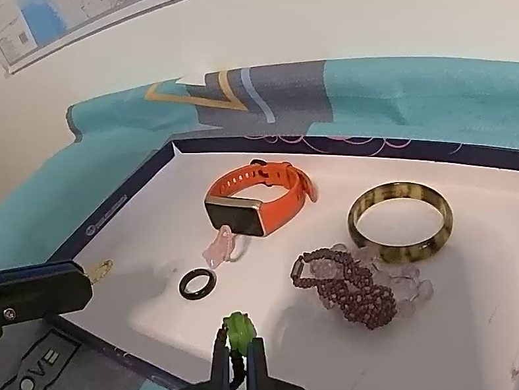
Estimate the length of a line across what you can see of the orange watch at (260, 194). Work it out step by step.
Real span ≈ 6.9 cm
Edges: (214, 226), (299, 169)
Apparent span = √((299 - 214)² + (226 - 169)²) = 102 px
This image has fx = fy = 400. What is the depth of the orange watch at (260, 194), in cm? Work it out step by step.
Distance = focal length · real span / apparent span = 400 · 6.9 / 102 = 27.1 cm
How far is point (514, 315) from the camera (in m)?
0.15
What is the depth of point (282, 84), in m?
0.36
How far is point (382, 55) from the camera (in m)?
0.31
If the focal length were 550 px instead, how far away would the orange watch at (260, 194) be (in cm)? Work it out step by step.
Distance = focal length · real span / apparent span = 550 · 6.9 / 102 = 37.2 cm
